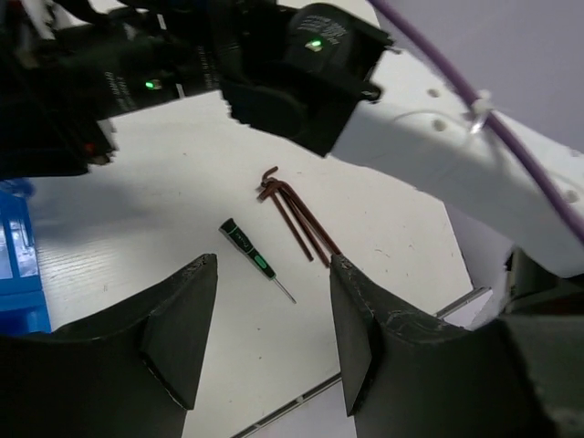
Query: Which way to the thin screwdriver seen at (234, 233) from the tool tip, left or right?
Result: left
Query: What is the depth gap between the gripper fingertips and the thin screwdriver seen at (234, 233), along the approach direction only? In metres, please. Leave out the unit.
Result: 0.196
